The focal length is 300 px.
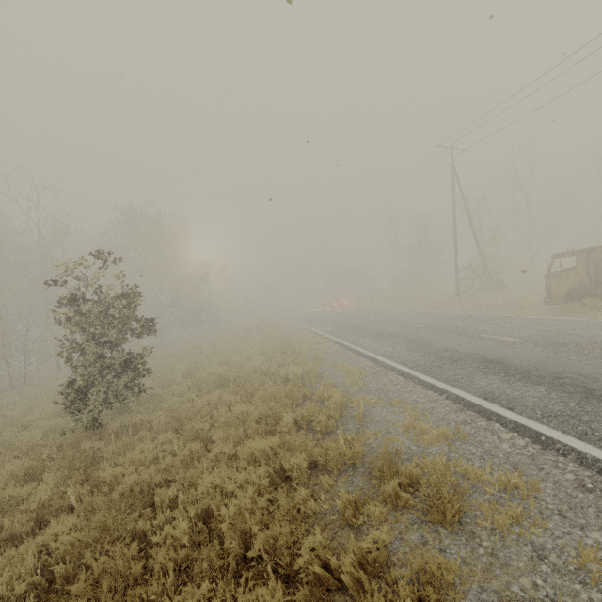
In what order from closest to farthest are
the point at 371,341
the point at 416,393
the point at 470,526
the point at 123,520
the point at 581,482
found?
the point at 470,526, the point at 581,482, the point at 123,520, the point at 416,393, the point at 371,341

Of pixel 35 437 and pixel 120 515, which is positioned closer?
pixel 120 515

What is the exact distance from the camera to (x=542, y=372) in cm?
653

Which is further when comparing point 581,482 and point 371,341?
point 371,341

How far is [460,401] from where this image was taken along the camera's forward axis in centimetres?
629

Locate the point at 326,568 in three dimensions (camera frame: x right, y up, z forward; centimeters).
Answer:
(27, -284, 320)

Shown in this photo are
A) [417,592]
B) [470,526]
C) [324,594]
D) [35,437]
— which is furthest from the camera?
[35,437]

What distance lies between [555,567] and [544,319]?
450 inches

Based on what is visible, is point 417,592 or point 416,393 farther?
point 416,393

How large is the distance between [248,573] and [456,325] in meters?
12.2

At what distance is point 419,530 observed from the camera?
3465mm

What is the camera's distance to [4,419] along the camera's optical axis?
1151 centimetres

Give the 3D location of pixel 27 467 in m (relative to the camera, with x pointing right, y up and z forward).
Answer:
(-5.85, -3.55, 6.45)

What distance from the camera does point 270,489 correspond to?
15.6ft

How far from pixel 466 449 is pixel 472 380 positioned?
262 centimetres

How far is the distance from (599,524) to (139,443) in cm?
780

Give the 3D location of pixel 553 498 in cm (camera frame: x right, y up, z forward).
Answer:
(298, -233, 355)

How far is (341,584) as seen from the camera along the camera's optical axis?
3.09 m

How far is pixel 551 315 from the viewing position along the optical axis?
1240cm

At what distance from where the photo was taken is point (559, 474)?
12.8 feet

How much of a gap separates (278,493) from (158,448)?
11.0ft
